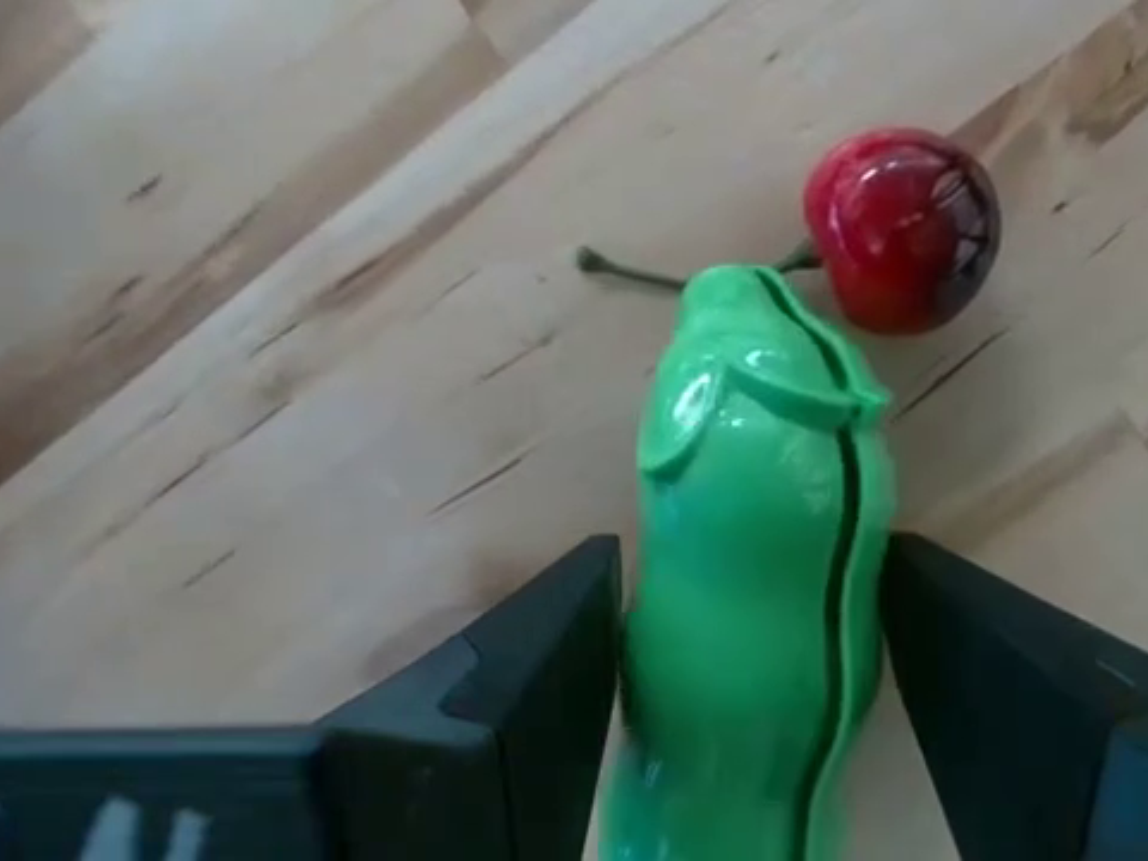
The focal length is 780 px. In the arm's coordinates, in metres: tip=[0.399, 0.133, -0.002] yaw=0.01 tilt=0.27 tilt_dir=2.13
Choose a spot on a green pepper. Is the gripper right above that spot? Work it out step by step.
Green pepper: pixel (752, 551)
Going straight down, the gripper lands at: (754, 565)
Error right in the image ~ 0.001 m
Error up in the image ~ 0.008 m
Image right, in the arm's axes = (cos(yaw), sin(yaw)) = (cos(0.01), sin(0.01)) = (1.000, 0.010)
Image up, in the arm's axes = (-sin(yaw), cos(yaw)) = (-0.010, 1.000)
Move = error right * image right + error up * image up = 0.001 * (1.000, 0.010) + 0.008 * (-0.010, 1.000) = (0.001, 0.008) m
Target = tip + move = (0.399, 0.133) + (0.001, 0.008) = (0.400, 0.141) m
Length of the move = sqrt(0.001**2 + 0.008**2) = 0.008 m
Lined up (within 0.02 m)? 0.008 < 0.02, so yes
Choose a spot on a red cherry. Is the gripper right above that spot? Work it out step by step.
Red cherry: pixel (902, 226)
Going straight down, the gripper lands at: (754, 565)
Error right in the image ~ 0.017 m
Error up in the image ~ 0.044 m
Image right, in the arm's axes = (cos(yaw), sin(yaw)) = (cos(0.01), sin(0.01)) = (1.000, 0.010)
Image up, in the arm's axes = (-sin(yaw), cos(yaw)) = (-0.010, 1.000)
Move = error right * image right + error up * image up = 0.017 * (1.000, 0.010) + 0.044 * (-0.010, 1.000) = (0.017, 0.044) m
Target = tip + move = (0.399, 0.133) + (0.017, 0.044) = (0.416, 0.177) m
Length of the move = sqrt(0.017**2 + 0.044**2) = 0.047 m
Lined up (within 0.02 m)? 0.047 >= 0.02, so no
